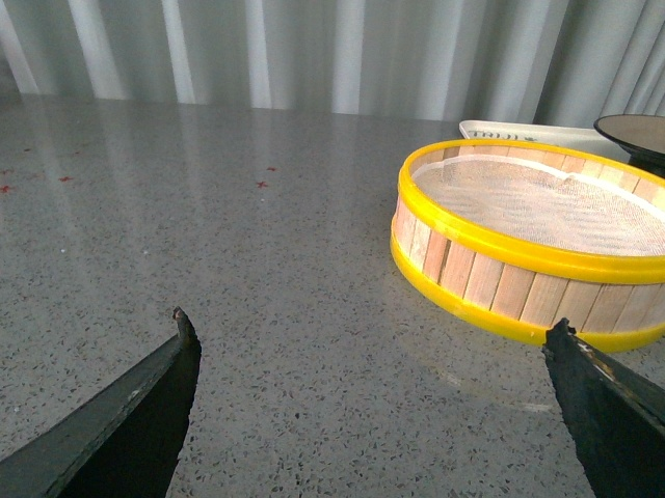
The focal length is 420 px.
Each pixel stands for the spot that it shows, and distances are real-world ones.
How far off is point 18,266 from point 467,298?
32.7cm

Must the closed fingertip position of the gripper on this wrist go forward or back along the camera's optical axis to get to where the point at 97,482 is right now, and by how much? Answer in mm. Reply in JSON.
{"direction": "back", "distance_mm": 39}

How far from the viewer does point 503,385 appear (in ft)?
0.757

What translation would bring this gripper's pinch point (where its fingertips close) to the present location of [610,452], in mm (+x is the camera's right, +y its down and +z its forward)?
(45, 17, -22)

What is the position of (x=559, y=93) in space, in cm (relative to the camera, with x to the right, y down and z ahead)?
(39.6, -28.1, 71.5)

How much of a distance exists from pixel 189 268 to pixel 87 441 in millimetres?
262

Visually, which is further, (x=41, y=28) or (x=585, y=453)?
(x=41, y=28)

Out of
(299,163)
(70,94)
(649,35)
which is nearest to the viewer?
(299,163)

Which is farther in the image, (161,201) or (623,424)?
(161,201)

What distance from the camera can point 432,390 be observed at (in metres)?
0.225

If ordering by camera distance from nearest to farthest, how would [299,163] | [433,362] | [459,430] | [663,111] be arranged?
[459,430] < [433,362] < [299,163] < [663,111]

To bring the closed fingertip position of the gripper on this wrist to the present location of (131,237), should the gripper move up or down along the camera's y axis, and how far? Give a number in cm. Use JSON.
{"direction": "up", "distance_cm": 3.7}

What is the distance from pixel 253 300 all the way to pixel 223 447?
11.0cm

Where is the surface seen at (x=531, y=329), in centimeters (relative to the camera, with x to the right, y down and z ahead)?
(12.2, 4.6, 25.3)

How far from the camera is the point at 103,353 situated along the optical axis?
0.238 metres

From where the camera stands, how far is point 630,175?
14.08 inches

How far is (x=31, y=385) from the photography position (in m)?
0.218

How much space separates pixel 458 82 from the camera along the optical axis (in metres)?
0.692

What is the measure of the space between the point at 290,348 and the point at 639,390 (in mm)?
193

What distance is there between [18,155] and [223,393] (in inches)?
19.11

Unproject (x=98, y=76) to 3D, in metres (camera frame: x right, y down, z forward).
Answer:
(-0.419, -0.322, 0.737)

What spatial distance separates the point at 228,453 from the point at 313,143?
0.484 meters

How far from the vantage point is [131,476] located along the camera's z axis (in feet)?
0.236

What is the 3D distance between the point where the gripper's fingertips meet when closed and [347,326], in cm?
16.6

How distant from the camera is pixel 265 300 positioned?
0.935ft

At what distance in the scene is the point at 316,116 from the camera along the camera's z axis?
0.733 metres

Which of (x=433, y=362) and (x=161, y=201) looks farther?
(x=161, y=201)
